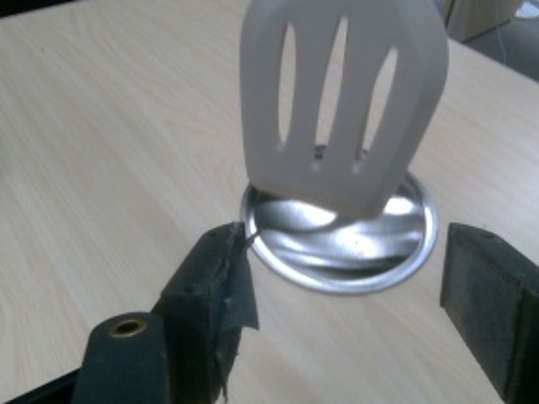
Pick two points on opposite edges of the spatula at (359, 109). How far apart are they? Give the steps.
Real size: about 7.3 cm
Endpoints: (242, 109), (433, 109)
Size in pixels = 433 - 242 = 191 px
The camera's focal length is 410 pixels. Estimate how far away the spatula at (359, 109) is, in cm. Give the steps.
Depth = focal length * real size / size in pixels = 410 * 7.3 / 191 = 15.7 cm
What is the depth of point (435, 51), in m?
0.14
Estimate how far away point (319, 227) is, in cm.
29.4
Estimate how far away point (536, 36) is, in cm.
195.0
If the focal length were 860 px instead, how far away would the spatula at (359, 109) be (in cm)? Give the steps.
Depth = focal length * real size / size in pixels = 860 * 7.3 / 191 = 32.9 cm
